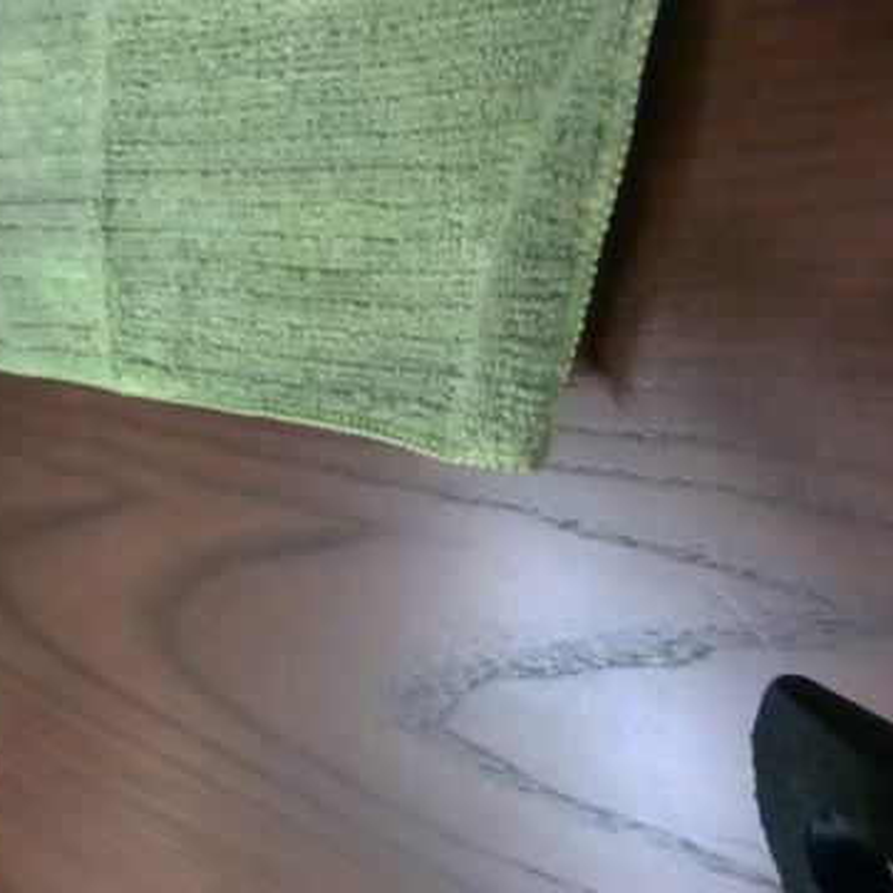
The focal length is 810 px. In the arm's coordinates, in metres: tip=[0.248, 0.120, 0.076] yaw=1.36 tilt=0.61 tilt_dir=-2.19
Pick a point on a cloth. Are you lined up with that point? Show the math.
Cloth: at (241, 207)
Spot straight below the gripper: (585, 541)
Offset right in the picture ≈ -0.091 m
Offset up in the picture ≈ 0.071 m
Picture right, in the arm's axes = (cos(yaw), sin(yaw)) = (cos(1.36), sin(1.36)) = (0.209, 0.978)
Picture up, in the arm's axes = (-sin(yaw), cos(yaw)) = (-0.978, 0.209)
Move = offset right × picture right + offset up × picture up = -0.091 × (0.209, 0.978) + 0.071 × (-0.978, 0.209) = (-0.088, -0.074) m
Goal = tip + move = (0.248, 0.120) + (-0.088, -0.074) = (0.160, 0.046) m
Distance to move = √((-0.088)² + (-0.074)²) = 0.115 m
Lined up (within 0.02 m)? 0.115 ≥ 0.02, so no
